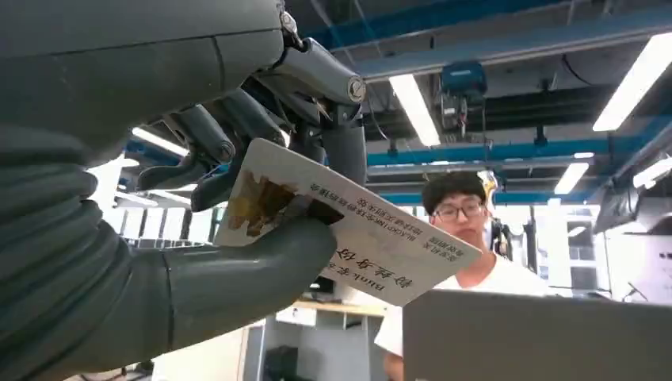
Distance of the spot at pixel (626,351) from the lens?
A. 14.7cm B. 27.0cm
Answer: B
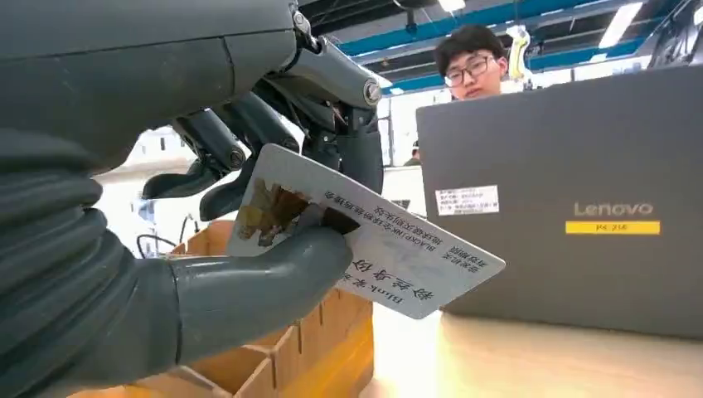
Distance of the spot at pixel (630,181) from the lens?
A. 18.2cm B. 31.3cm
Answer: B
